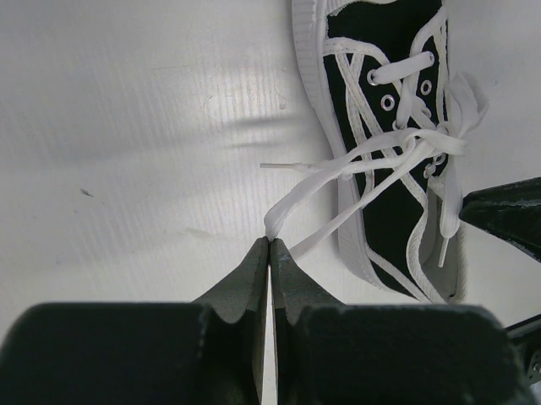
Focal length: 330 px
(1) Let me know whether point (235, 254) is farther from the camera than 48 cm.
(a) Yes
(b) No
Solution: (b)
